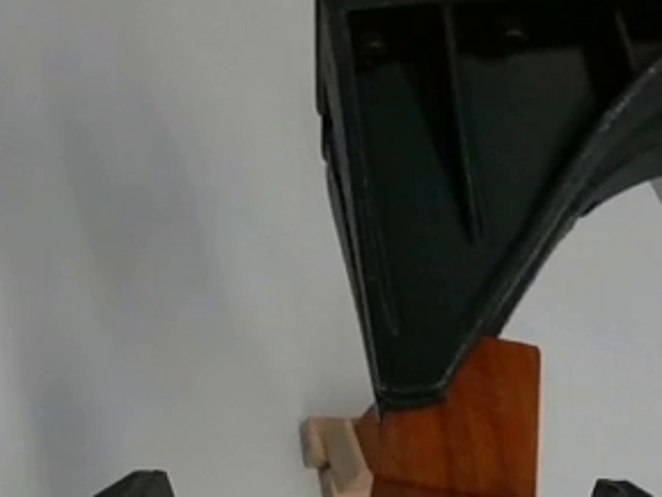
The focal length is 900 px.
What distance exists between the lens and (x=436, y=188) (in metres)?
0.182

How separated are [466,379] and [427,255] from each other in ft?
0.083

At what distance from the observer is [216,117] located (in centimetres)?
58.9

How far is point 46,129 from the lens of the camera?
53.8 cm

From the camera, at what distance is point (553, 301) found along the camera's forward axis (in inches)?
23.68

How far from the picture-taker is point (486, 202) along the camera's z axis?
0.182m

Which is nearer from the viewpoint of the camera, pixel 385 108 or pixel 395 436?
pixel 395 436

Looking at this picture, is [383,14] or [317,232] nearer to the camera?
[383,14]

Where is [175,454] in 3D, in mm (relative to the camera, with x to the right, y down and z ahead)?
(-78, 104, 448)

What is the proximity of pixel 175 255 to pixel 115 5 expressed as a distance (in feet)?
0.628

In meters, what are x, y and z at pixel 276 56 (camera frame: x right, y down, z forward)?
(-0.036, -0.128, 0.641)

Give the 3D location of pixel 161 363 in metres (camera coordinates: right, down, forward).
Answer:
(-0.088, 0.061, 0.476)

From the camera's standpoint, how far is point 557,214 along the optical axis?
7.12 inches

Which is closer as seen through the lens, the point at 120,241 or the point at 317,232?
the point at 120,241

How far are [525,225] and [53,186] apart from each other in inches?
15.27

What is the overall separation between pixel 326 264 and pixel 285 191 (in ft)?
0.184

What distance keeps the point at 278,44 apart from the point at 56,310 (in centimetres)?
26.6

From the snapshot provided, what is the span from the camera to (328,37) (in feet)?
0.616

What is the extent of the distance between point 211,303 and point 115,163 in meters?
0.103

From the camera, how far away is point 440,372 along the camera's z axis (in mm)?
166

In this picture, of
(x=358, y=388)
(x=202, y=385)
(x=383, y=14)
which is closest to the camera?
(x=383, y=14)

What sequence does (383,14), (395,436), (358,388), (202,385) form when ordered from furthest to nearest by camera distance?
1. (358,388)
2. (202,385)
3. (383,14)
4. (395,436)

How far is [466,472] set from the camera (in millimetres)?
157
